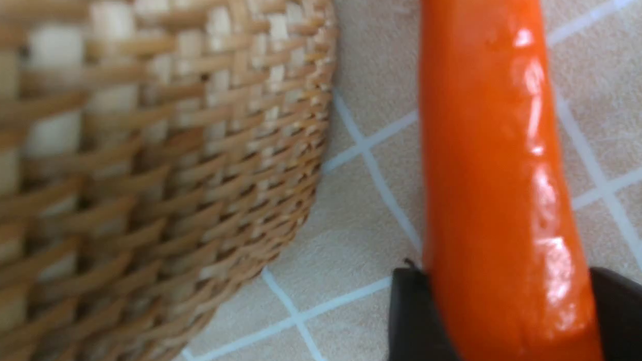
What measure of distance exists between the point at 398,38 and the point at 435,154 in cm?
4.1

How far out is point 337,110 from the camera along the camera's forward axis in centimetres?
13.1

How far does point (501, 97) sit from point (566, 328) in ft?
0.153

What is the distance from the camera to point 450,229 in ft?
0.315

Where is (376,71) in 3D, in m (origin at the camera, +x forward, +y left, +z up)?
(0.127, -0.015, 0.030)

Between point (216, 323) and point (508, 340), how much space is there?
0.323 feet

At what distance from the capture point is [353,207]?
0.135 meters

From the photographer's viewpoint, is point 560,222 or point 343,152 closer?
point 560,222

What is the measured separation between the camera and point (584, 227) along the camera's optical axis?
0.385ft

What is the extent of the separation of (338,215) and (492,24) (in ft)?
0.222

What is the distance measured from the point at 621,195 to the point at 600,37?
0.125 feet

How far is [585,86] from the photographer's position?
112mm

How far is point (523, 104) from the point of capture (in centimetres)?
8.9

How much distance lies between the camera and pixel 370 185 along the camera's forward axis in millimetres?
132

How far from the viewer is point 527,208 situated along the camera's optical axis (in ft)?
0.293

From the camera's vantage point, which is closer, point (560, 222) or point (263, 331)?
point (560, 222)

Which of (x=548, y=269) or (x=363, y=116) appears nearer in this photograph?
(x=548, y=269)

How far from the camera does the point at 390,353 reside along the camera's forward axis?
84mm

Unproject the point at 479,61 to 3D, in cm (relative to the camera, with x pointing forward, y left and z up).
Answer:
(9.0, -3.0, 2.3)

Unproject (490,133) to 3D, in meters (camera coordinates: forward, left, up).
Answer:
(0.090, -0.033, 0.009)

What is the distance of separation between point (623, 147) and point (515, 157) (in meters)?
0.042
